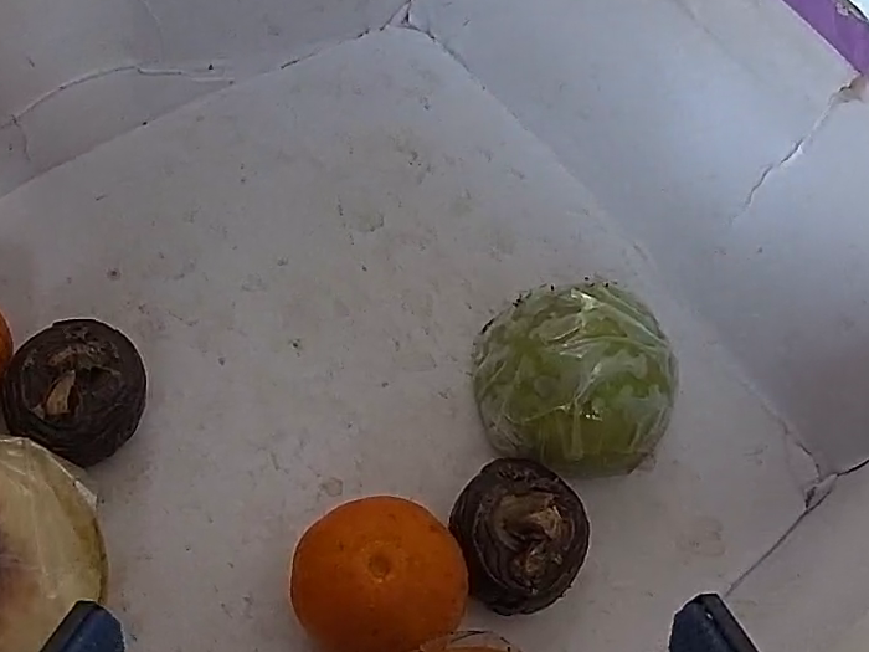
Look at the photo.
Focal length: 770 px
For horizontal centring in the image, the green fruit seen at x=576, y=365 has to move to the left.
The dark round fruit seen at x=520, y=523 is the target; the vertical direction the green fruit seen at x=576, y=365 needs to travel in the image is down.
